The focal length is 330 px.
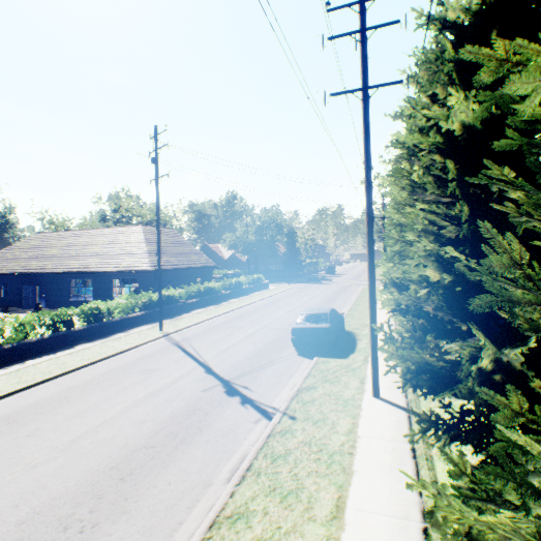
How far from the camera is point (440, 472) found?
6.63 meters

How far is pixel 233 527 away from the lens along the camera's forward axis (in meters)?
5.30

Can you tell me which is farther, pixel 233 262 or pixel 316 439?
pixel 233 262

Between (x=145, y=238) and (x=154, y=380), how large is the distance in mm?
21924

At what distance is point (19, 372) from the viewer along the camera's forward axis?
12.7 m

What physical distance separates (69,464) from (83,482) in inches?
32.3

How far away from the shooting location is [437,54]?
609 cm

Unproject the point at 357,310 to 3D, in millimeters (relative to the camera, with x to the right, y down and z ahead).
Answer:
(6289, 2872, 24345)

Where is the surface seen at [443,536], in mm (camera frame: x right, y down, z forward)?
(1191, 1829, 2413)

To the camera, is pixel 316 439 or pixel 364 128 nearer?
pixel 316 439

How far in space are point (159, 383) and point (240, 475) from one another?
600 centimetres

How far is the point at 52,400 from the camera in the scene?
10.4 metres

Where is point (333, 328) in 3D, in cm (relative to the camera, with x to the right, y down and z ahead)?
(275, 251, 1473)

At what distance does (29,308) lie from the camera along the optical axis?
102 ft

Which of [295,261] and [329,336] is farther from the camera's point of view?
[295,261]

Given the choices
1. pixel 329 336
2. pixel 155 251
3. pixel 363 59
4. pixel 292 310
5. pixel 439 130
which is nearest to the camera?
pixel 439 130

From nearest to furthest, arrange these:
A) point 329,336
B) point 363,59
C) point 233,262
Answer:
point 363,59, point 329,336, point 233,262

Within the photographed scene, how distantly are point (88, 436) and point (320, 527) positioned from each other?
598 cm

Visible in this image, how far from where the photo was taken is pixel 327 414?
8.83m

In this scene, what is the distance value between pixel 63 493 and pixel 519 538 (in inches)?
281

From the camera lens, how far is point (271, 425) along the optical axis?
832 cm

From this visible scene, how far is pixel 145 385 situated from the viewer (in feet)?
37.4

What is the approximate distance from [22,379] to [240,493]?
10350 mm
